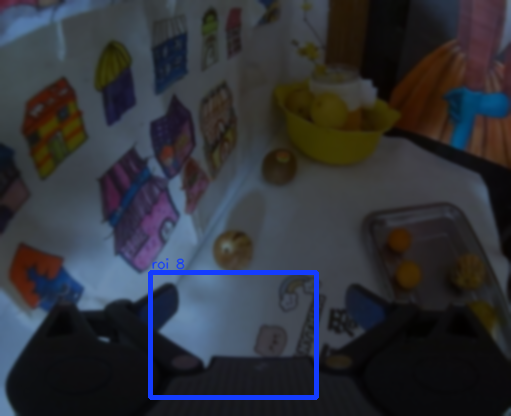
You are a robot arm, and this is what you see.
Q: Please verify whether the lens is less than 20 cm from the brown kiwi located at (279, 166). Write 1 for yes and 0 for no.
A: 0
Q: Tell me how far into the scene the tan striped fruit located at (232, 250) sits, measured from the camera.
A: Around 29.4 cm
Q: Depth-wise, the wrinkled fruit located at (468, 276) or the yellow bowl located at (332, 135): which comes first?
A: The wrinkled fruit
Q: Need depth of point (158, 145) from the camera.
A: Around 20.3 cm
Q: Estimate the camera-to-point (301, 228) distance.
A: Around 36.0 cm
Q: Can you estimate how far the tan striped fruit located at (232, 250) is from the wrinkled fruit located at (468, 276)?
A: Around 30.8 cm
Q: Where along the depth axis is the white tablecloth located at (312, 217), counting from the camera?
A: Around 37.2 cm
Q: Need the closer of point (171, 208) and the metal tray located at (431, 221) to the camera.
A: Point (171, 208)
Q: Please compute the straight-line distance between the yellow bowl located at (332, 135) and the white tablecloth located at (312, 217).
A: Around 12.6 cm
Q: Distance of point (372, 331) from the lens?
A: Around 7.0 cm
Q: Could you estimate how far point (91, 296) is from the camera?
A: Around 17.2 cm
